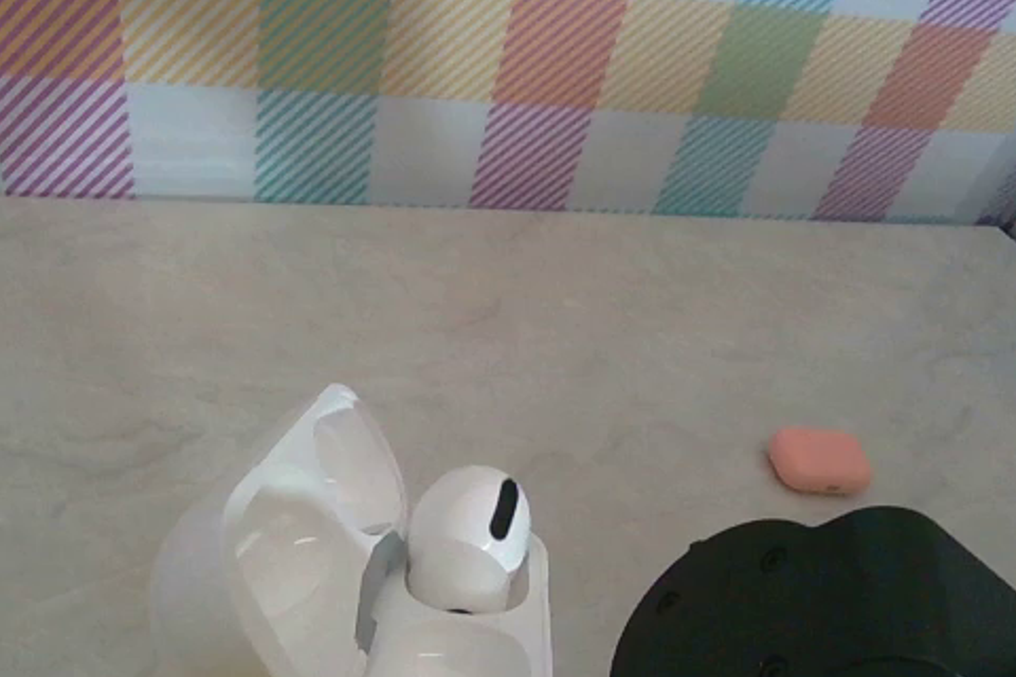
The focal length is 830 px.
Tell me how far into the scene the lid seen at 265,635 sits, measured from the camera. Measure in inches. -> 2.6 inches
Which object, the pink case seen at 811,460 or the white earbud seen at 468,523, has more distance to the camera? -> The pink case
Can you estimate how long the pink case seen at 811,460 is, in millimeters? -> 59 millimeters
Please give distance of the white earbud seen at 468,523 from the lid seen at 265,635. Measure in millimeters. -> 38 millimeters
